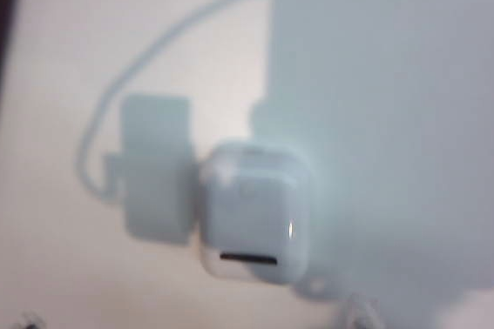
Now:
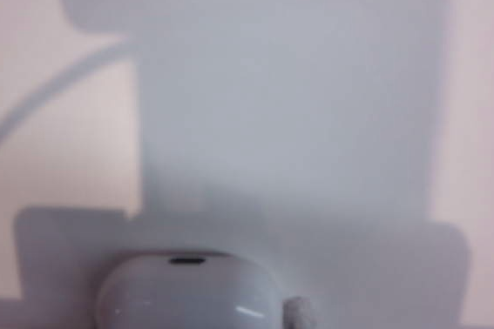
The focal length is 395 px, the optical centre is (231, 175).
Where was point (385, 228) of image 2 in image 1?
[377, 155]
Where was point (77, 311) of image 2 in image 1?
[185, 191]
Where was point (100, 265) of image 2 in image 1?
[203, 164]
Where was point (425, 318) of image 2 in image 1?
[398, 215]
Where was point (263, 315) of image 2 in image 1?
[297, 194]
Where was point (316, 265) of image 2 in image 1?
[333, 174]
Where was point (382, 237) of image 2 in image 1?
[375, 160]
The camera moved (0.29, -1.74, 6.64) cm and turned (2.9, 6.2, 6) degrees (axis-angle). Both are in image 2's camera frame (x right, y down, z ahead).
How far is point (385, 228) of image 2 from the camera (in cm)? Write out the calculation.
Same point in image 1: (377, 155)
Lens distortion: small
With the camera's turn undone = (377, 155) rotated by (-2.9, -6.2, -6) degrees = (328, 163)
Parallax in y = 163 - 228 = -65 px
Pixels from centre = 163 - 175 = -12 px
Depth = (focal length * move down - pixels from centre * move ahead) / parallax = (395 * (-1.74) - (-12) * 6.64) / (-65) = (-687.3 - (-79.68)) / (-65) = -607.62 / (-65) = 9.3 cm
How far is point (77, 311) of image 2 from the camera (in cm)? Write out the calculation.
Same point in image 1: (185, 191)
Lens distortion: small
With the camera's turn undone = (185, 191) rotated by (-2.9, -6.2, -6) degrees = (144, 219)
Parallax in y = 219 - 311 = -92 px
Pixels from centre = 219 - 175 = 44 px
Depth = (focal length * move down - pixels from centre * move ahead) / parallax = (395 * (-1.74) - 44 * 6.64) / (-92) = (-687.3 - 292.16) / (-92) = -979.46 / (-92) = 10.6 cm
